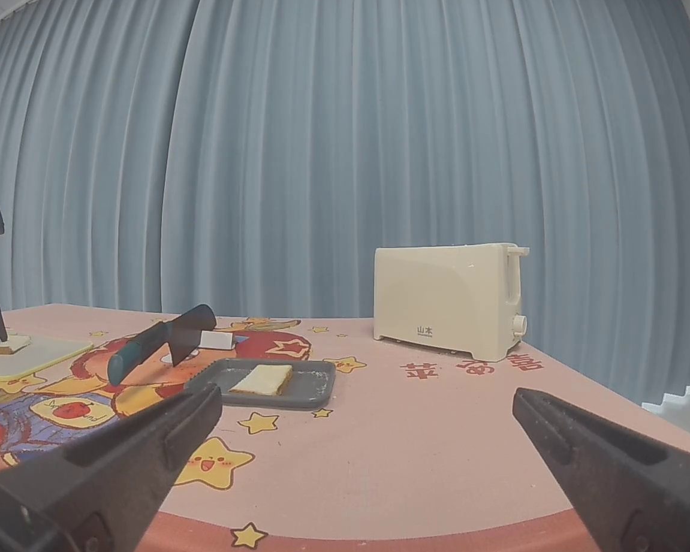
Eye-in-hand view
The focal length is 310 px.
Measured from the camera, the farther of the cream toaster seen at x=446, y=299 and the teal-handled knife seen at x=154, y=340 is the cream toaster.
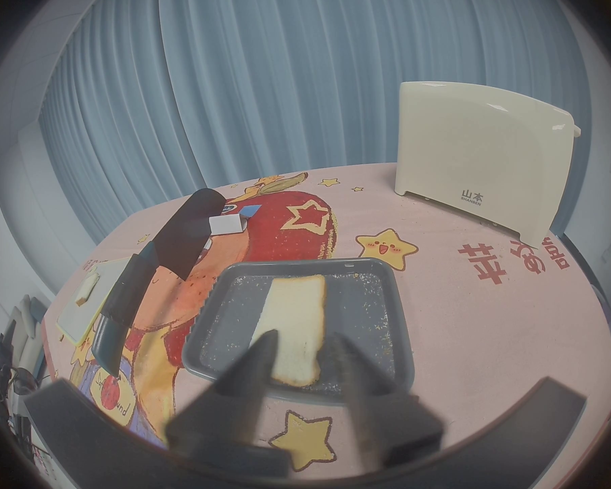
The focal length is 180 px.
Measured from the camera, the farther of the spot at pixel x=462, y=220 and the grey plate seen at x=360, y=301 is the spot at pixel x=462, y=220.
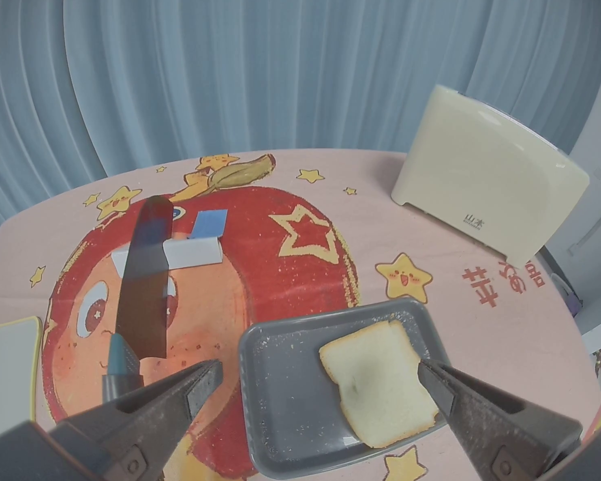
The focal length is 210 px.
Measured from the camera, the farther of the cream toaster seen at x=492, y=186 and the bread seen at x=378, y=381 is the cream toaster.
